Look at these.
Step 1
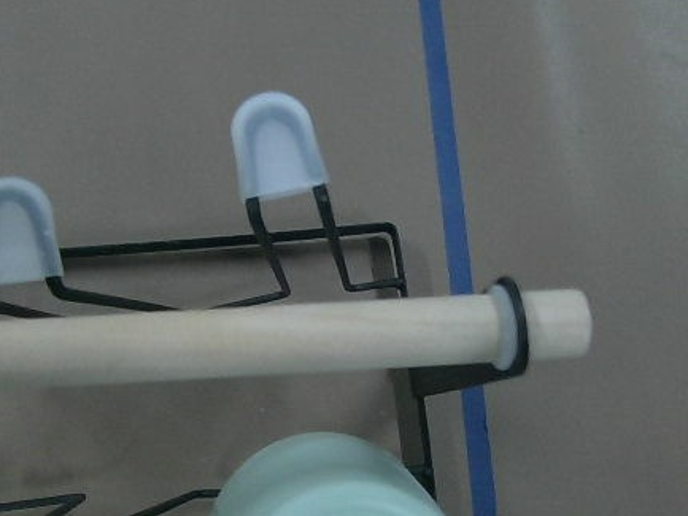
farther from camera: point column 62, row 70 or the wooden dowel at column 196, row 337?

point column 62, row 70

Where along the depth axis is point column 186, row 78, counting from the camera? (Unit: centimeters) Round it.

35

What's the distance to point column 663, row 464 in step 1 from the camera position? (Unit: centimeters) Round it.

32

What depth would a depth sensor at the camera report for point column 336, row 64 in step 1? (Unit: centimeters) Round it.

35

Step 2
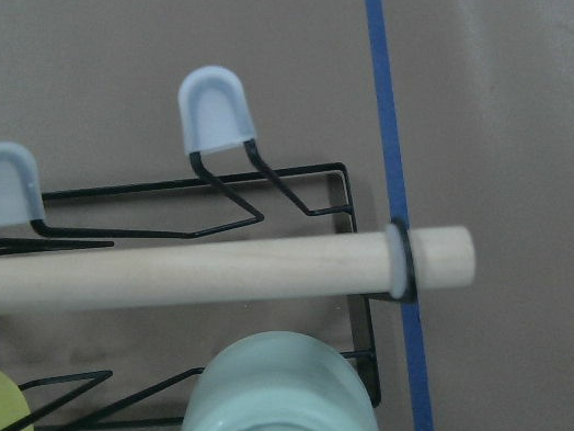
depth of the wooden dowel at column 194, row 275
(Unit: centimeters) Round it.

11

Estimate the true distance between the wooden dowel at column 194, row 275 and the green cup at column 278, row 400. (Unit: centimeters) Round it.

5

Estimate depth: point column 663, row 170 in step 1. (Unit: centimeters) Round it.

35

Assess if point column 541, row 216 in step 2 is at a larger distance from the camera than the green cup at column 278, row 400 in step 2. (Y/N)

Y

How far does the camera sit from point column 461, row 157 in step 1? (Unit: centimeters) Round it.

35

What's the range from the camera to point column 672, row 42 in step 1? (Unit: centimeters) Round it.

37

